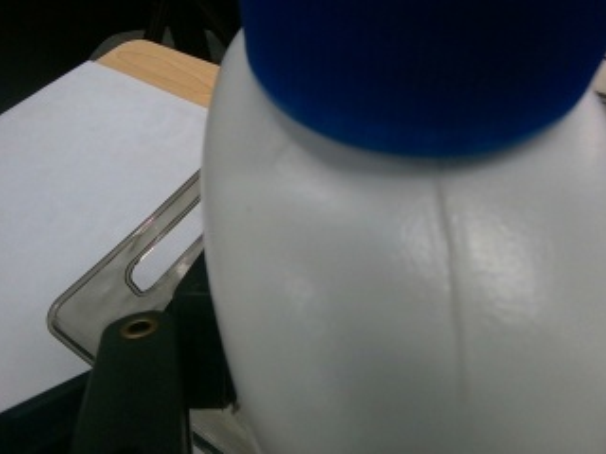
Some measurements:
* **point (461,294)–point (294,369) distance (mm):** 27
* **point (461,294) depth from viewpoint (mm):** 59
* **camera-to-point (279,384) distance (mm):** 64
